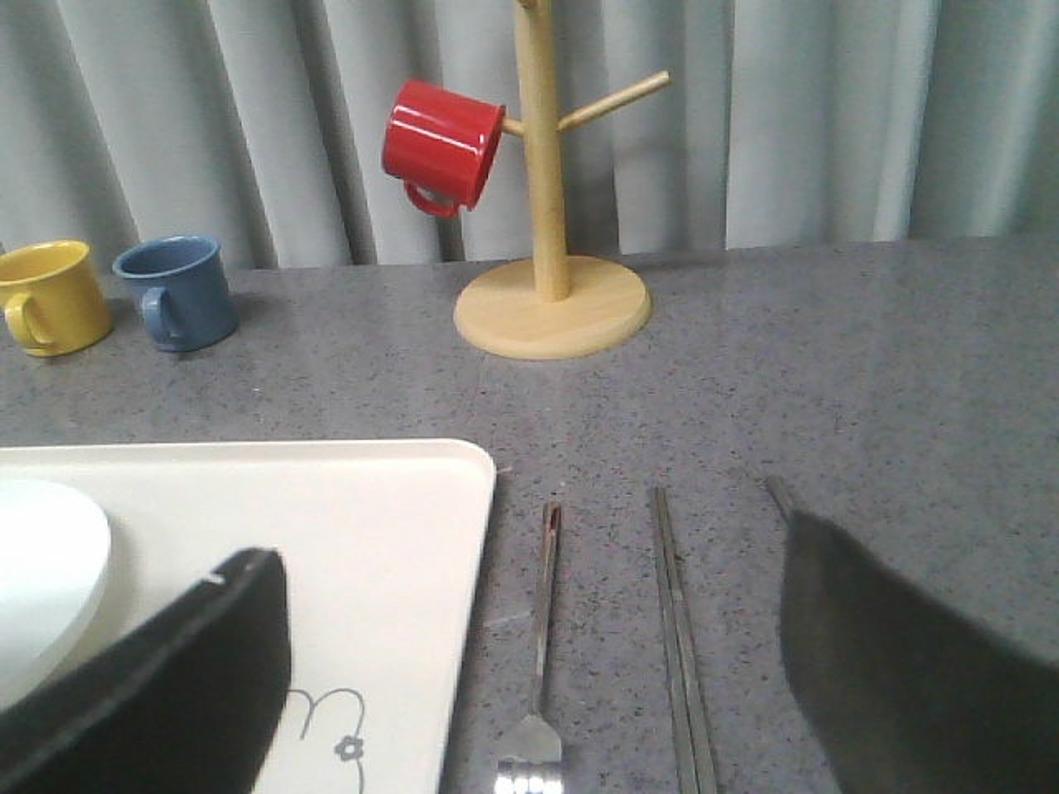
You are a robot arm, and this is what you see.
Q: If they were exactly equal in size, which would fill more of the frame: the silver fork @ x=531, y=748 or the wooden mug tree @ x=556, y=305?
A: the silver fork
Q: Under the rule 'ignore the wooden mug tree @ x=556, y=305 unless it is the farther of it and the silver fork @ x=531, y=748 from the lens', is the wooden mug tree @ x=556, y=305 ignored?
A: no
